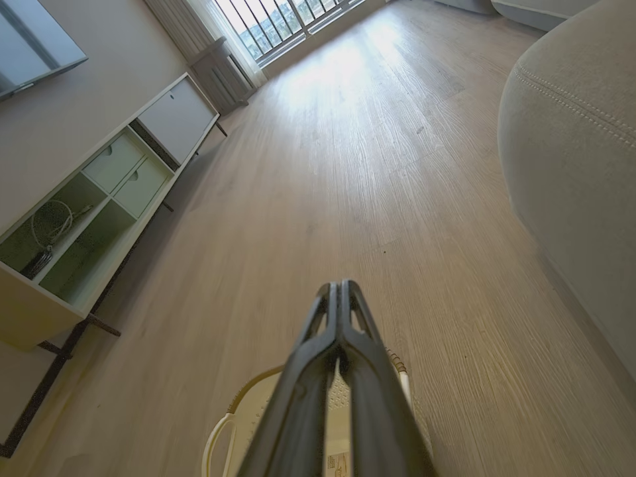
Question: Quick one: depth of the low white media cabinet located at [80, 205]? Give it in m. Reply in plain English.
Answer: The picture puts the low white media cabinet located at [80, 205] at a depth of 1.49 meters.

Question: Distance, the low white media cabinet located at [80, 205] to point [283, 224]? Give it in m. Reply in plain English.
Answer: The real-world distance between the low white media cabinet located at [80, 205] and point [283, 224] is approximately 0.98 meters.

Question: For point [138, 268] and the seat located at [629, 152], whose distance to the camera is larger? Reply in plain English.
Answer: Depth comparison of point [138, 268] and the seat located at [629, 152]: the farther is point [138, 268].

Question: Distance of point [295, 67] from camera < 4 meters?
Answer: yes

Question: How far are the seat located at [629, 152] and the basket located at [245, 404] from each other? Give it in m. Reply in plain English.
Answer: The seat located at [629, 152] and the basket located at [245, 404] are 0.54 meters apart.

Question: the depth at the basket located at [245, 404]? Give it in m. Reply in plain English.
Answer: Looking through the camera, the basket located at [245, 404] is about 0.50 meters away.

Question: Of the two, point [162, 221] and point [283, 224], which is closest to the camera? Reply in plain English.
Answer: Between point [162, 221] and point [283, 224], the lens is nearest to point [283, 224].

